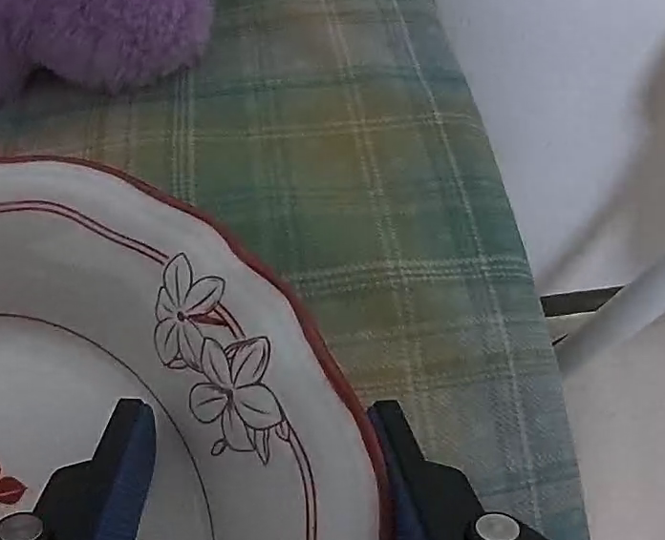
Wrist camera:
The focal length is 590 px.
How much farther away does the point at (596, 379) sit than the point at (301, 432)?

approx. 80.8 cm

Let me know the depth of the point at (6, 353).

approx. 12.3 cm

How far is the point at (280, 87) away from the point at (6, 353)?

approx. 11.3 cm

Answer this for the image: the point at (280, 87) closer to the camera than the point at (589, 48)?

yes

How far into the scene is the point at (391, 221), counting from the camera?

approx. 15.8 cm

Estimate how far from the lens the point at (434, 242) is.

approx. 15.6 cm

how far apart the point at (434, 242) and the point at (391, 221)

approx. 1.3 cm

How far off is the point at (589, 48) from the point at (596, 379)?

approx. 66.8 cm

